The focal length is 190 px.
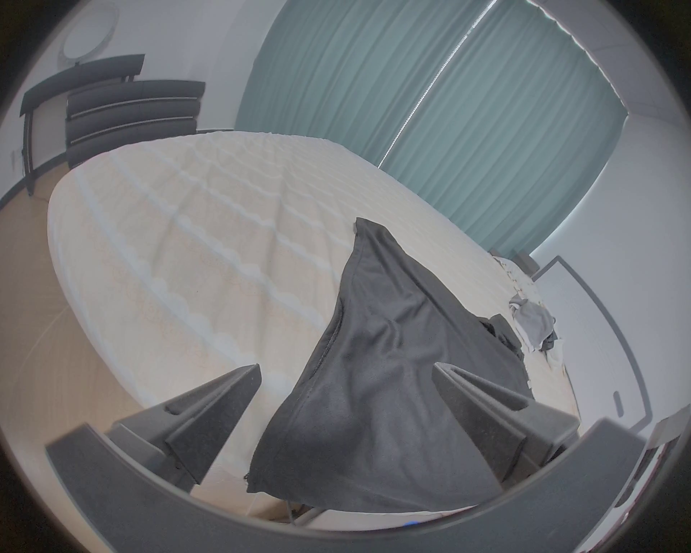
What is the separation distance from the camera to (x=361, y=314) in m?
0.22

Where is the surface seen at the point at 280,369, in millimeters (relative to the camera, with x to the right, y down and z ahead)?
(-53, 77, 142)

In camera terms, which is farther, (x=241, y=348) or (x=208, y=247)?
(x=208, y=247)

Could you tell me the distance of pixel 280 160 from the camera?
1.453 ft

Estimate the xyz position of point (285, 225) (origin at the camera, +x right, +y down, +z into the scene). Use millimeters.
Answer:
(-86, -76, 267)

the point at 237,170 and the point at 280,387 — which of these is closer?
the point at 280,387

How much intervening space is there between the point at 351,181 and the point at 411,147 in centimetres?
116.3

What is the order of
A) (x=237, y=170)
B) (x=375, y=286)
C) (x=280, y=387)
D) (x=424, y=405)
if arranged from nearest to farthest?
1. (x=280, y=387)
2. (x=424, y=405)
3. (x=375, y=286)
4. (x=237, y=170)

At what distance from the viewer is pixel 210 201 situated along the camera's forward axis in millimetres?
219

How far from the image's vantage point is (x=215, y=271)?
164mm

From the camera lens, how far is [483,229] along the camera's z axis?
4.911 feet

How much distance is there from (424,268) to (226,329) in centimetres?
36.4

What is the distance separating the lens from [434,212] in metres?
1.11

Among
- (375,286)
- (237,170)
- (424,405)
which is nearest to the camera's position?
(424,405)

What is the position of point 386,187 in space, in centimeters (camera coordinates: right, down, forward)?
(20.3, -43.0, 83.5)

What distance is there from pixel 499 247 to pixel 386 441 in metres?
2.14

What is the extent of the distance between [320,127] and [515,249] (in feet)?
7.42

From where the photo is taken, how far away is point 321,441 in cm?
11.4

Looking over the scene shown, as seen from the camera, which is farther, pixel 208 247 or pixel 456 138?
pixel 456 138

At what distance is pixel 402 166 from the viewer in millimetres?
1420

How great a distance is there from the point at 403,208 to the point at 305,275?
0.61 meters

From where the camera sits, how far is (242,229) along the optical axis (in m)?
0.22

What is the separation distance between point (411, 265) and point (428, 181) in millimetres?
1449
